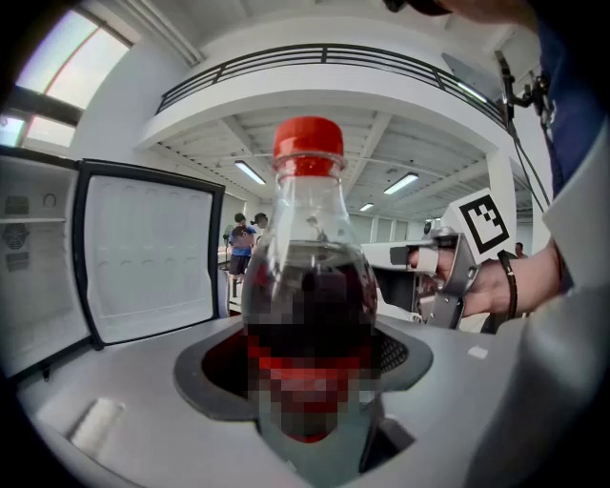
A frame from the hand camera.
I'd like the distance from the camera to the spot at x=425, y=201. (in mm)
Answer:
3262 mm, roughly.
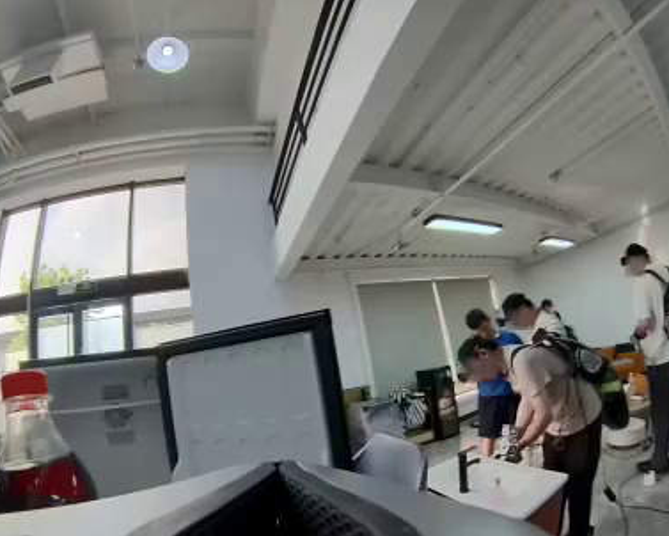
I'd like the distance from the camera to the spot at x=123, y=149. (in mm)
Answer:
3280 mm, roughly.
